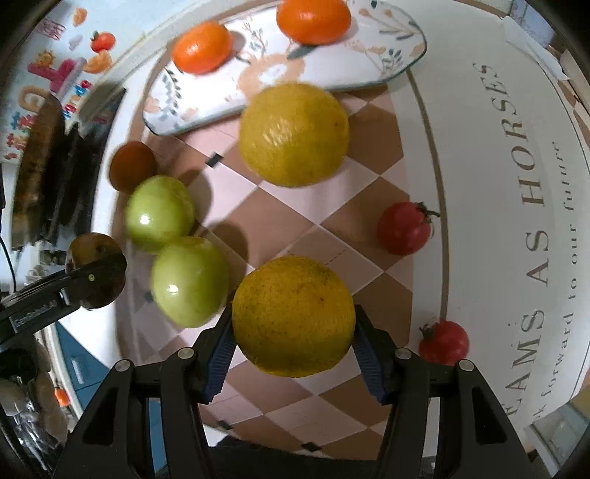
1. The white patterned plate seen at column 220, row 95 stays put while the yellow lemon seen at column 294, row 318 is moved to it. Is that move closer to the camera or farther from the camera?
Farther.
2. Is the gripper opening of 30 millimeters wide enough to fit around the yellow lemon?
No.
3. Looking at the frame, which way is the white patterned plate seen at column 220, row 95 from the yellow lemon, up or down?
Up.
